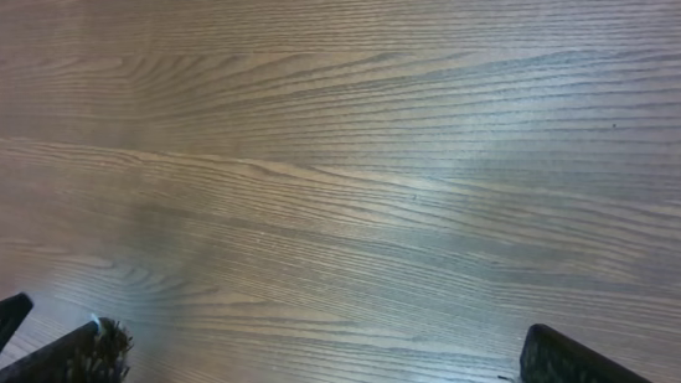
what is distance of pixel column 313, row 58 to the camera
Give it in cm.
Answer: Roughly 43.3 centimetres.
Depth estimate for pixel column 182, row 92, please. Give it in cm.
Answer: It's roughly 49.8 centimetres from the lens.
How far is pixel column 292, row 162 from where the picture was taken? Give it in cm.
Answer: Close to 45.0 centimetres.
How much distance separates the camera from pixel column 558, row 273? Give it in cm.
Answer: About 36.2 centimetres from the camera.
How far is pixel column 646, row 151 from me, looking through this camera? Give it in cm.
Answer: Maybe 33.3 centimetres.
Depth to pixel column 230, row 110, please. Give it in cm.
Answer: About 47.5 centimetres from the camera.
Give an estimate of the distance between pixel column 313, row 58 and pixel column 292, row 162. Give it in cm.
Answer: Close to 11.5 centimetres.
